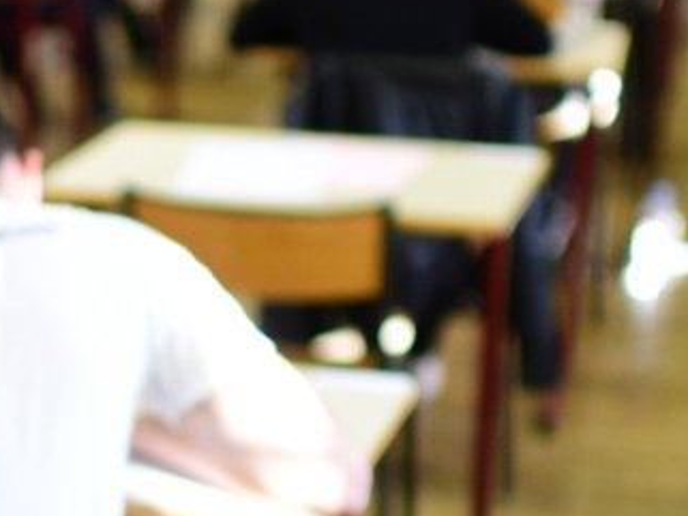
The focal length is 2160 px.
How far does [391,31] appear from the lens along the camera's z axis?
13.4ft

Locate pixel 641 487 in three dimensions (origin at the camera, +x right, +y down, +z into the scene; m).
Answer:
(0.57, 0.44, 4.26)

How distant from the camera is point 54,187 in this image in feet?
11.4

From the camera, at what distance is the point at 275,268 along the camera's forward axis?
3.11m

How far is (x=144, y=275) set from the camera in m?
2.02

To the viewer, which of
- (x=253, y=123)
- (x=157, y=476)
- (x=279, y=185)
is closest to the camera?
(x=157, y=476)

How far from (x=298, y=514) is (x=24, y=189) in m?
0.46

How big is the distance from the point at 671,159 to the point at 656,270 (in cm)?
134

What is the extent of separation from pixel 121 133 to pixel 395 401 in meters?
1.39

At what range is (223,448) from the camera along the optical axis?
2.20 metres

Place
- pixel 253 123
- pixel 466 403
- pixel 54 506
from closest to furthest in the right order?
pixel 54 506 → pixel 466 403 → pixel 253 123

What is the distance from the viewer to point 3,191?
229 centimetres

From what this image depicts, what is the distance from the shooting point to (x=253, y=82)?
810cm

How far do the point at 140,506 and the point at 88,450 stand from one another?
1.11 ft

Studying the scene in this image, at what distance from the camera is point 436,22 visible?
4.09 meters

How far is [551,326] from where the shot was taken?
428 centimetres

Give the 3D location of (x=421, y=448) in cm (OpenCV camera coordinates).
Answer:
(15, 39, 443)

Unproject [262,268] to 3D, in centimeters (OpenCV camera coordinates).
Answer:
(-12, 2, 310)

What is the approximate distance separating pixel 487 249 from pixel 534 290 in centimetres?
69

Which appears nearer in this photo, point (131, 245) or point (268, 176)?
point (131, 245)

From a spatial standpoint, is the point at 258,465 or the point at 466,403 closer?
the point at 258,465

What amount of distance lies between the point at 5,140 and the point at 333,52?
6.37ft

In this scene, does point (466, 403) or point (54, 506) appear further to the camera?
point (466, 403)
